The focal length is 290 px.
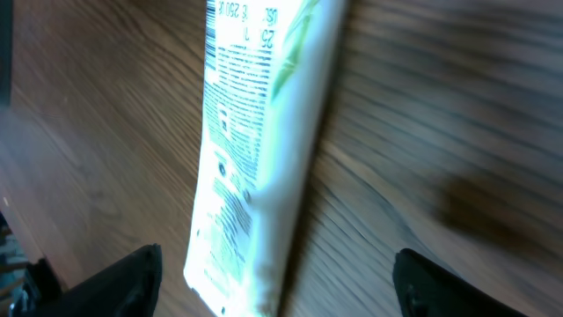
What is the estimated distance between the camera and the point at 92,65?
23.2 centimetres

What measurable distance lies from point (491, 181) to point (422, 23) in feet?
0.20

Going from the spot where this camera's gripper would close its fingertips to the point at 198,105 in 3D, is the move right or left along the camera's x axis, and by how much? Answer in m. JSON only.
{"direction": "left", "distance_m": 0.048}

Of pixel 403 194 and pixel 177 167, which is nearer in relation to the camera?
pixel 403 194

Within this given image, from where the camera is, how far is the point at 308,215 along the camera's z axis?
141mm

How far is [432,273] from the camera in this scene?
0.240 feet

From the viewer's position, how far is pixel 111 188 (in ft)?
0.81

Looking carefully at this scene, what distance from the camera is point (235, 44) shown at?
0.10 meters

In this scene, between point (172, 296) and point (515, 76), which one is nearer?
point (515, 76)

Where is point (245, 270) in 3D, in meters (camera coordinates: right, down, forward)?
(-0.016, 0.053, 0.134)

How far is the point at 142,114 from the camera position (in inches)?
8.04

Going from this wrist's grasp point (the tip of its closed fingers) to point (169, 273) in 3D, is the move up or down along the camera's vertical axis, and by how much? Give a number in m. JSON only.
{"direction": "down", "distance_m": 0.054}

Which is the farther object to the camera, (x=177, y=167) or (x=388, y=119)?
(x=177, y=167)

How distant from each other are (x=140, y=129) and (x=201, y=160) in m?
0.09

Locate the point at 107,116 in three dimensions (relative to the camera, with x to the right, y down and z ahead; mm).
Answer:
(-140, -33, 231)

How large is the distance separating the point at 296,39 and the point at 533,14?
0.07 meters

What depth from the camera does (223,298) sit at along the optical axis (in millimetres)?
156

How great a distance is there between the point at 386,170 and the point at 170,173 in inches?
5.65

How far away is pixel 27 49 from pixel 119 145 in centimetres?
18.9

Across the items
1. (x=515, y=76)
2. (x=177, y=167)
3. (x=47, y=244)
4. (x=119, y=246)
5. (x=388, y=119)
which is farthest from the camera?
(x=47, y=244)

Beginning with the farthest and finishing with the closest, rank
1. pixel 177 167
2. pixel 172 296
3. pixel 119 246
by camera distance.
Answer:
pixel 119 246 > pixel 172 296 > pixel 177 167

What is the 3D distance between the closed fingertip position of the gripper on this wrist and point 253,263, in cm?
3.9

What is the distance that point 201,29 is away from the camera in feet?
0.53

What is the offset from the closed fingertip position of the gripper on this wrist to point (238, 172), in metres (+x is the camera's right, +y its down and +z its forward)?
(-0.016, -0.029, 0.024)

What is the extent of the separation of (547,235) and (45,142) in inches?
16.38

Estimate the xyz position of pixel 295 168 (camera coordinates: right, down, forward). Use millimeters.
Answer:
(6, 4, 109)

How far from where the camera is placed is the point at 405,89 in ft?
0.36
